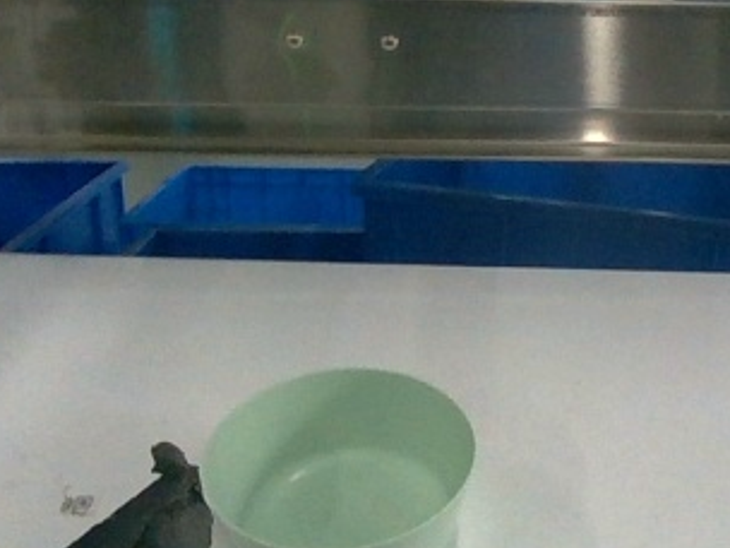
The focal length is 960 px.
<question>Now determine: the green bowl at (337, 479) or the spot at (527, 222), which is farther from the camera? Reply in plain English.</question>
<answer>That's the spot at (527, 222).</answer>
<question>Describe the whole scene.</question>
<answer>A round, pale green bowl stands on a white surface, with a dark grey object beside it at the lower left. Behind the surface is a row of blue plastic bins. A shiny metal panel runs across the background.</answer>
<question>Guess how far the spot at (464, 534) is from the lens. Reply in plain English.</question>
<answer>It's 43.9 cm away.</answer>
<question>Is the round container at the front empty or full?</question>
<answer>The round container looks empty.</answer>
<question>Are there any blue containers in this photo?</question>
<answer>Yes, there are.</answer>
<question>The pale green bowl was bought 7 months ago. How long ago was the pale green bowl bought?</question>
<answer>The pale green bowl was bought 7 months ago.</answer>
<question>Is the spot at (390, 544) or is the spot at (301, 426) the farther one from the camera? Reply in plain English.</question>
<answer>The spot at (301, 426), it's more distant.</answer>
